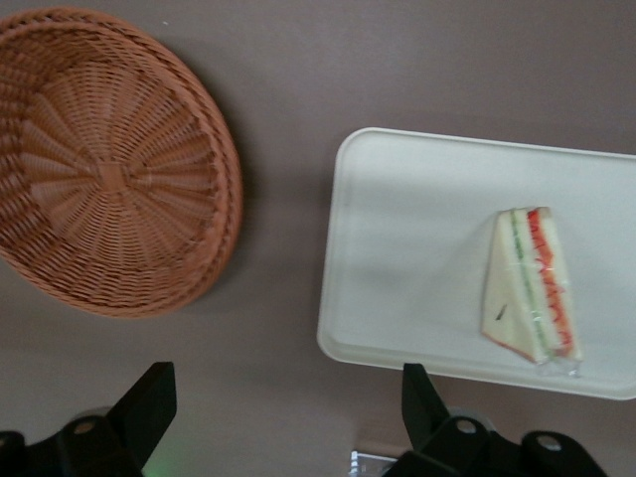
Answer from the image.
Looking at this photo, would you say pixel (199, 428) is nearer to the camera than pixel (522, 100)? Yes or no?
no
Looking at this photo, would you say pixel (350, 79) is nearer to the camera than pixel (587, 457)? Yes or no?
no
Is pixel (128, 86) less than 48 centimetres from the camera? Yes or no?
yes
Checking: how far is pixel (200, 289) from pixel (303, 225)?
The actual distance between pixel (200, 289) and pixel (303, 225) is close to 12.6 centimetres.
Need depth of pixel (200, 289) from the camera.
Looking through the camera, pixel (200, 289) is about 39.1 centimetres away.
